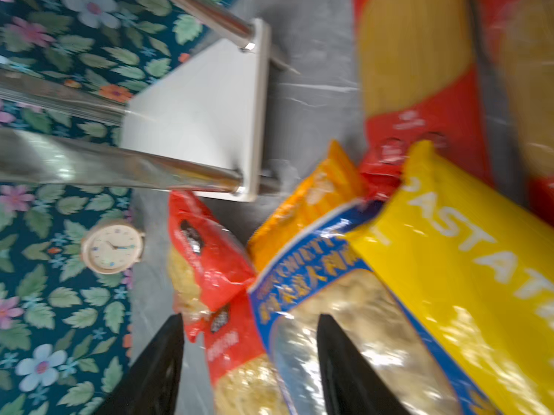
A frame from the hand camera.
(1) Is nudging the yellow spaghetti pack at (486, 277) to the left in the camera frame the way to close the gap between it and the gripper?
a) yes b) no
Solution: a) yes
(2) Suppose scene points in front of the lens get negative z values. Which object's z is the maximum of the two, the yellow spaghetti pack at (486, 277) or the red pack at (210, 265)?
a) the red pack b) the yellow spaghetti pack
Solution: b) the yellow spaghetti pack
(3) To swap the red pack at (210, 265) and the yellow spaghetti pack at (486, 277), which way should someone at the camera slide the red pack at (210, 265), left or right?
a) left b) right
Solution: b) right
